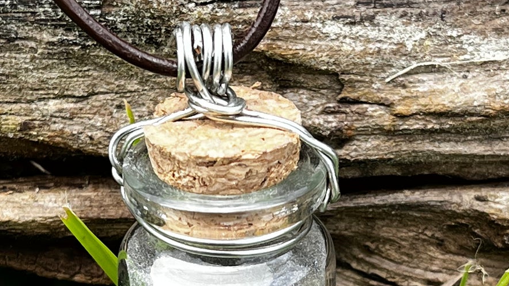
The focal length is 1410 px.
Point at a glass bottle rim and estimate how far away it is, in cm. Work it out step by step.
Pixel: (234, 204)
Edges: (123, 186), (323, 190)
Apparent span = sqrt((323 - 123)^2 + (190 - 186)^2) = 200 px
Actual span: about 1.9 cm
Depth = focal length * actual span / apparent span = 1410 * 1.9 / 200 = 13.4 cm
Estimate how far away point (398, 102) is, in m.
0.149
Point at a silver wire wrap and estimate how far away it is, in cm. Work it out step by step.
Pixel: (223, 109)
Edges: (174, 32), (276, 249)
Apparent span = sqrt((276 - 174)^2 + (249 - 32)^2) = 240 px
Actual span: about 2.3 cm
Depth = focal length * actual span / apparent span = 1410 * 2.3 / 240 = 13.5 cm
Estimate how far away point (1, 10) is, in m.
0.146
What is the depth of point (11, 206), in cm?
15.5
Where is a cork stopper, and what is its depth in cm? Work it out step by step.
Pixel: (223, 148)
Edges: (149, 154), (299, 142)
Apparent span = sqrt((299 - 149)^2 + (154 - 142)^2) = 150 px
Actual span: about 1.4 cm
Depth = focal length * actual span / apparent span = 1410 * 1.4 / 150 = 13.2 cm
